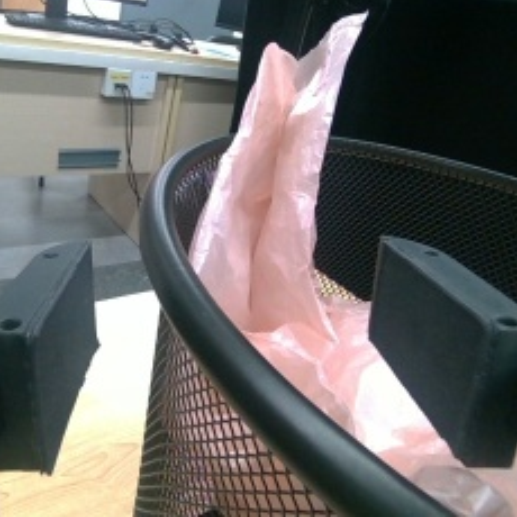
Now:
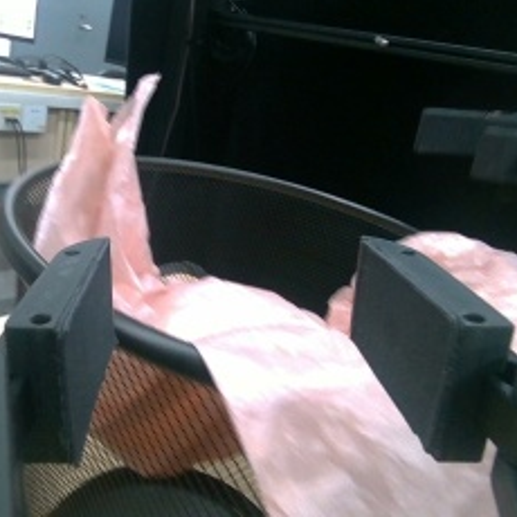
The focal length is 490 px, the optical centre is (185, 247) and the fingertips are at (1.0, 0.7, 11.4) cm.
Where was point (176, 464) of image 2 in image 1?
out of view
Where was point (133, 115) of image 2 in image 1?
[329, 73]
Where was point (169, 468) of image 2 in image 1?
out of view
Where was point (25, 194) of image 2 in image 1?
[175, 184]
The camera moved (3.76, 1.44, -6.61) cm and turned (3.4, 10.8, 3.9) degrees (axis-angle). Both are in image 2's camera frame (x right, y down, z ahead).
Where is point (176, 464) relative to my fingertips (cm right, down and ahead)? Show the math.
In image 1: out of view, so can't triangulate
Depth by eye ≈ 15.9 cm
Right of the camera = (x - centre x) * depth / focal length = (176 - 185) * 15.9 / 490 = -0.3 cm
Down from the camera = (y - centre y) * depth / focal length = (464 - 247) * 15.9 / 490 = 7.0 cm
From the fingertips = (right, down, depth) - fingertips = (-0.3, 7.0, 15.9) - (1.0, 0.7, 11.4) = (-1.3, 6.3, 4.5) cm
Between the fingers? no
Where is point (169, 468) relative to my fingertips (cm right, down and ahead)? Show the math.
In image 1: out of view, so can't triangulate
Depth by eye ≈ 16.0 cm
Right of the camera = (x - centre x) * depth / focal length = (169 - 185) * 16.0 / 490 = -0.5 cm
Down from the camera = (y - centre y) * depth / focal length = (468 - 247) * 16.0 / 490 = 7.2 cm
From the fingertips = (right, down, depth) - fingertips = (-0.5, 7.2, 16.0) - (1.0, 0.7, 11.4) = (-1.5, 6.5, 4.6) cm
Between the fingers? no
